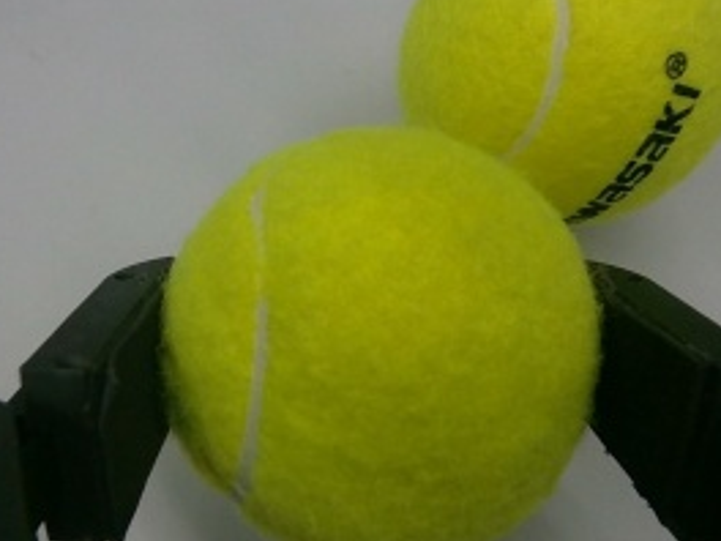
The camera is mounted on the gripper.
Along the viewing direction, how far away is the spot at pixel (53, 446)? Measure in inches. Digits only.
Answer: 2.5
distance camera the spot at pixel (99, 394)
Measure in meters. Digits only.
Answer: 0.063
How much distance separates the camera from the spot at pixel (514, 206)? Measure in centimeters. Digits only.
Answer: 6.5
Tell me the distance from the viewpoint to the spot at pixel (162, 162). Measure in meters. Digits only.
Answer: 0.153
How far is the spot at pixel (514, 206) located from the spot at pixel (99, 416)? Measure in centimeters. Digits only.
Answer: 5.0
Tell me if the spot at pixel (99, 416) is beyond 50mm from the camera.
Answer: Yes.
